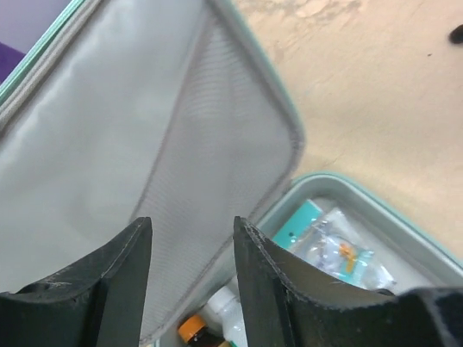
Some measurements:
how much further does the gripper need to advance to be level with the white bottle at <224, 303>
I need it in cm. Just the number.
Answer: 4.6
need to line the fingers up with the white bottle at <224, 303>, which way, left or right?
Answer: right
